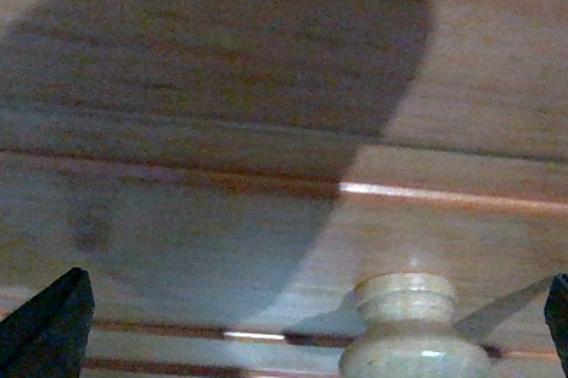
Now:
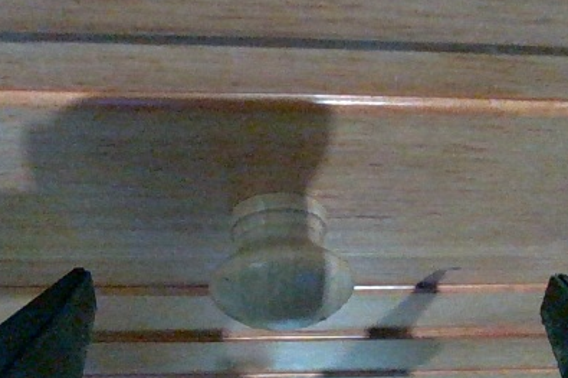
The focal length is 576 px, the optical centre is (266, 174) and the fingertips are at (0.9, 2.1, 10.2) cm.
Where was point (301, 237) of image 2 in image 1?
[440, 322]
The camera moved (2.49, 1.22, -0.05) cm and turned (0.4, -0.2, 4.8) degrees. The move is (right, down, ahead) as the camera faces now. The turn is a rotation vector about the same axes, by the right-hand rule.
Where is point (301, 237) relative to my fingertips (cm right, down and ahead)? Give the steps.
Same point in image 1: (440, 322)
Lens distortion: small
Without the rotation = (440, 322) rotated by (-0.4, 0.2, -4.8) degrees = (454, 311)
Shift in x = 454 − 301 = 153 px
Pixels from centre = 454 − 266 = 188 px
Depth = (focal length × move right − pixels from centre × move ahead) ÷ shift = (576 × 2.49 − 188 × (-0.05)) ÷ 153 = (1434.24 − (-9.4)) ÷ 153 = 1443.64 ÷ 153 = 9.4 cm
Right of the camera = (x − centre x) × depth ÷ focal length = (301 − 266) × 9.4 ÷ 576 = 0.6 cm
Down from the camera = (y − centre y) × depth ÷ focal length = (237 − 174) × 9.4 ÷ 576 = 1.0 cm
From the fingertips = (right, down, depth) − fingertips = (0.6, 1.0, 9.4) − (0.9, 2.1, 10.2) = (-0.3, -1.1, -0.8) cm
If I closed now, would that point be between the fingertips? maybe
